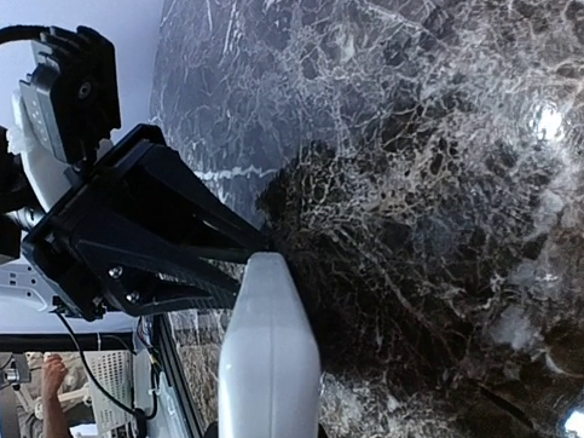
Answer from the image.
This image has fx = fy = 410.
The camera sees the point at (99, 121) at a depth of 0.159 m.
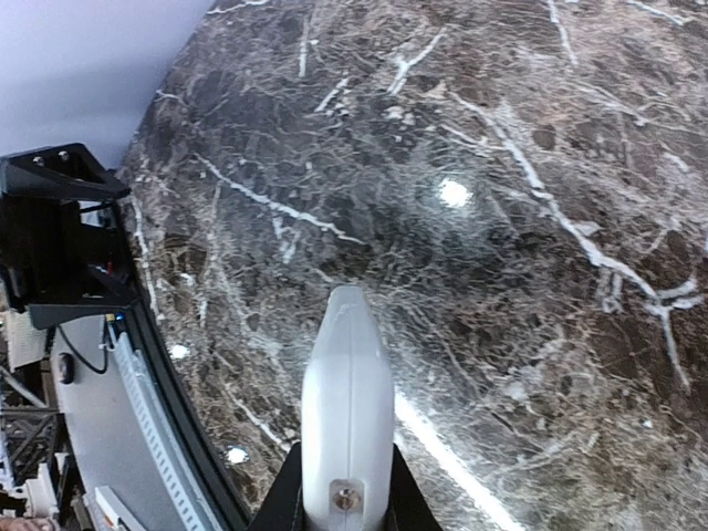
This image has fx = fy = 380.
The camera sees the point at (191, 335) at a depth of 0.365 m.
